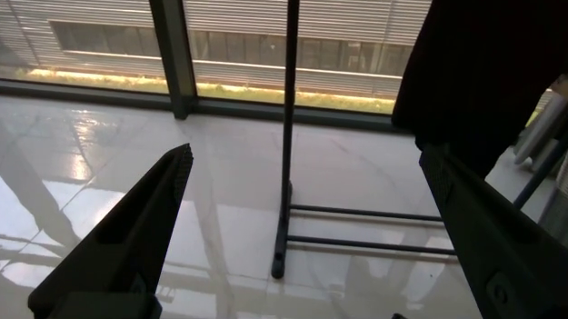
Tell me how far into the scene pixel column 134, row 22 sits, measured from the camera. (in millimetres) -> About 1261 mm.
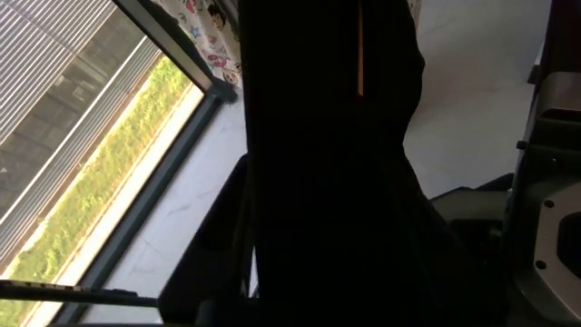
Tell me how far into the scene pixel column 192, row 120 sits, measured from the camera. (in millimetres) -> About 1332 mm.
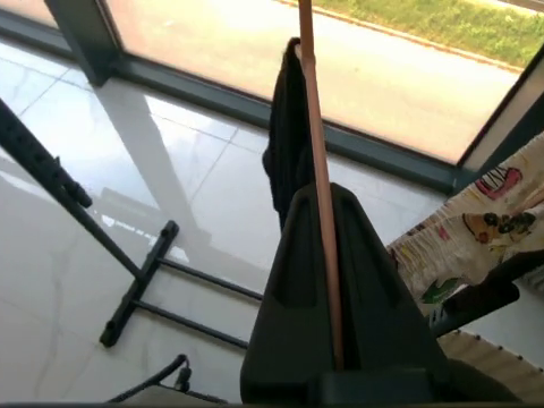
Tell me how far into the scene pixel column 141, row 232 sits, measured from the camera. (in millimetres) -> About 1055 mm.
